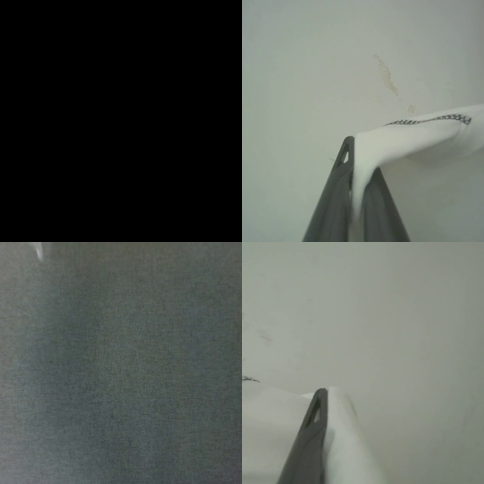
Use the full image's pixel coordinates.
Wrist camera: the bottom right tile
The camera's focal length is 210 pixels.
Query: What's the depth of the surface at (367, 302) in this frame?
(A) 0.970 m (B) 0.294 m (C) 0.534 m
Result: B
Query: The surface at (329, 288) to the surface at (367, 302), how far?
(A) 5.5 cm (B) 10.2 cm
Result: A
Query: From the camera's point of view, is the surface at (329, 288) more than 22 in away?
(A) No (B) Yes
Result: A
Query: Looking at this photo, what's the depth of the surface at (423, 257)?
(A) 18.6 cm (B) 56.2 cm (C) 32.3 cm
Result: C
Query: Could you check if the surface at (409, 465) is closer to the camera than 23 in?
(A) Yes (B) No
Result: A
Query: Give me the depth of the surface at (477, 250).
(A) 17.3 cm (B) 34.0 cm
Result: B
